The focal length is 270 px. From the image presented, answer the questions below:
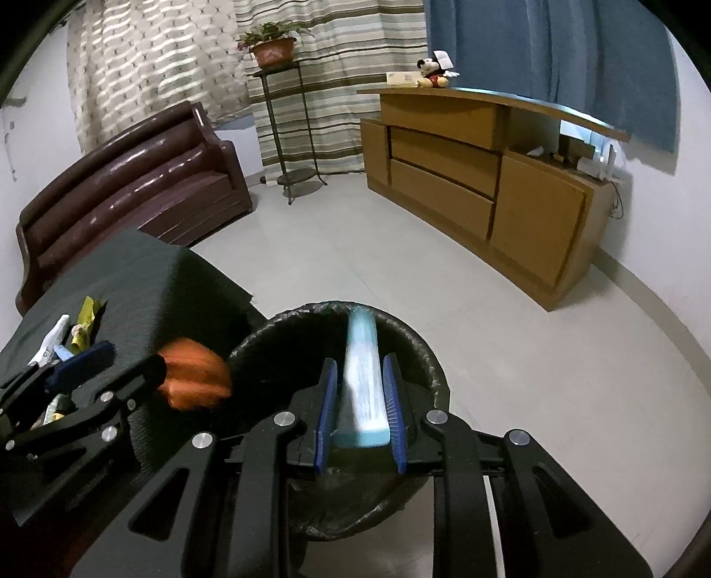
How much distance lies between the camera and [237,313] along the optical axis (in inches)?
12.81

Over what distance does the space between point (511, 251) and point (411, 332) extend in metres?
0.811

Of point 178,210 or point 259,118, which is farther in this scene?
point 259,118

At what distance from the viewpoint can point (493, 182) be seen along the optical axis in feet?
2.613

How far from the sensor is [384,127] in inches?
45.82

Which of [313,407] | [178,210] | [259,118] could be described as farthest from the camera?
[259,118]

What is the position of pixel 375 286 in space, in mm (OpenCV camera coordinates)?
(55, -50, 1026)

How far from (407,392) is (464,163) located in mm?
1011

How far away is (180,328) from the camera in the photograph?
0.687ft

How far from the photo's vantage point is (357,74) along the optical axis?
1342 mm

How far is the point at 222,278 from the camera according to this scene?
1.019 feet

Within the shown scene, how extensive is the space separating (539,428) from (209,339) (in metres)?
0.763

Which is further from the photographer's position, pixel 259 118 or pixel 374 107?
pixel 259 118

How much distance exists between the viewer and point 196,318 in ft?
0.808

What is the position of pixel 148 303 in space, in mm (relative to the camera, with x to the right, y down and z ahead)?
(-185, 4, 185)

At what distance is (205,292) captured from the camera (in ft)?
0.901

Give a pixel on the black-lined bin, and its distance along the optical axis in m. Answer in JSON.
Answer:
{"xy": [417, 342], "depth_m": 0.242}

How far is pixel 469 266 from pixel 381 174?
759mm
